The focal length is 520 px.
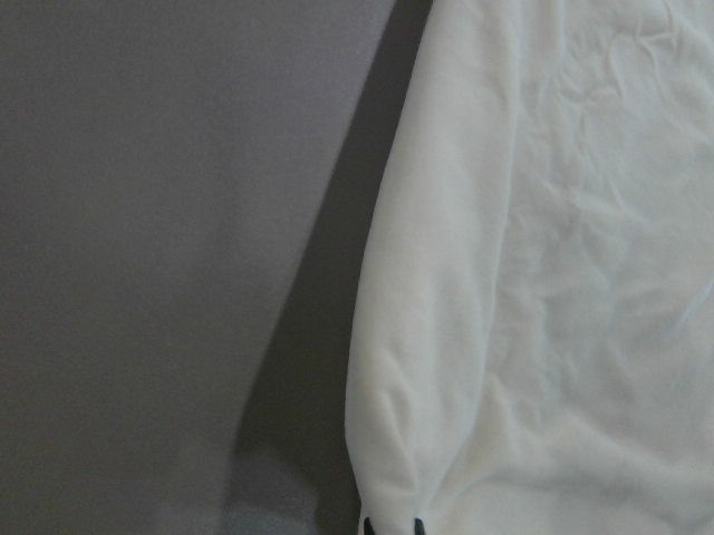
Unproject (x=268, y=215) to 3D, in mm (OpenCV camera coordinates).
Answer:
(-26, -16, 152)

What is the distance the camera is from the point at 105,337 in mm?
133

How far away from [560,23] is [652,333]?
140 mm

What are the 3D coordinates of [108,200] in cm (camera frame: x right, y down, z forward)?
(-6.3, -1.8, 13.2)

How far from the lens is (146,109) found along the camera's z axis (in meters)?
0.136

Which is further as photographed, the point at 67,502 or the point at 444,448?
the point at 444,448

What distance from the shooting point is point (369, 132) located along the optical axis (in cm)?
16.7

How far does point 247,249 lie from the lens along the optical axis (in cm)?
15.0

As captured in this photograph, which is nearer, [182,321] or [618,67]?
[182,321]

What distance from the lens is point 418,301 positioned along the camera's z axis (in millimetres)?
159

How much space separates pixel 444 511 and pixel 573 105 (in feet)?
0.527

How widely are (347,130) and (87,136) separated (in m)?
0.073

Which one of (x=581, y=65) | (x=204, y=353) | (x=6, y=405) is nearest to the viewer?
(x=6, y=405)

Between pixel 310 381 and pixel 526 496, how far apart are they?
0.330 ft

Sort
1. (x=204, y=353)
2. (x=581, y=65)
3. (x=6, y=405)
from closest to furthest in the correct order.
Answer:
1. (x=6, y=405)
2. (x=204, y=353)
3. (x=581, y=65)

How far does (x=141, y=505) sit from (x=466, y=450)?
10.4 cm

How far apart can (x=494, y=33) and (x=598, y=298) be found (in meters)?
0.113

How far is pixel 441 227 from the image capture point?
167mm

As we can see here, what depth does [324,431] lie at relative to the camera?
6.41 inches

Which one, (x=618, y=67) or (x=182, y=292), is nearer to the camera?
(x=182, y=292)

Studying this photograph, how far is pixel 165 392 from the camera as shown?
140 mm

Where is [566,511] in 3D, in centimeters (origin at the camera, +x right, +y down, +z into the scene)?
(8.4, 9.7, 20.8)

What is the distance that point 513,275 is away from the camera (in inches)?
7.61
